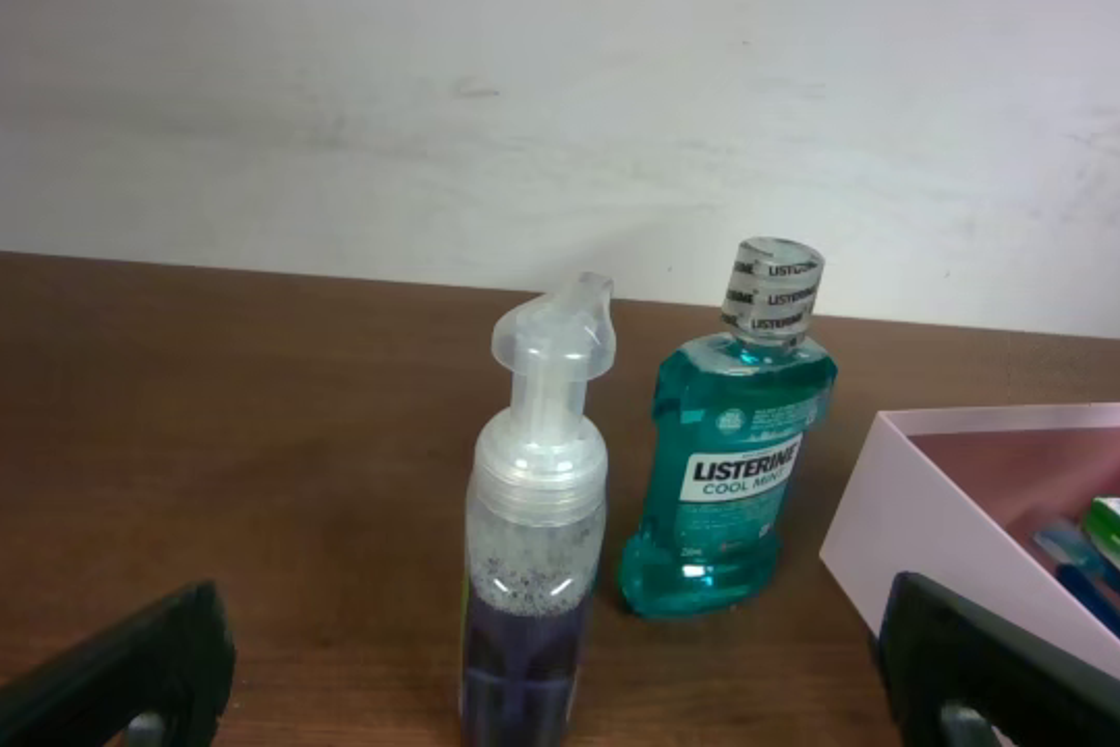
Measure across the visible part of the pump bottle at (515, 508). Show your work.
True size ≈ 4.2 cm
Edges: (465, 506), (606, 513)
Size in the image = sqrt((606 - 465)^2 + (513 - 506)^2) = 141 px
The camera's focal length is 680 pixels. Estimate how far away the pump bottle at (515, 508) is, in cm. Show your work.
Distance from the camera = focal length * true size / size in the image = 680 * 4.2 / 141 = 20.3 cm
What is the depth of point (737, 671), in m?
0.293
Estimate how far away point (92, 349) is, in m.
0.471
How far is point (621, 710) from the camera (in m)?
0.271
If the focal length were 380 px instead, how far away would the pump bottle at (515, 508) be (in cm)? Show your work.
Distance from the camera = focal length * true size / size in the image = 380 * 4.2 / 141 = 11.3 cm
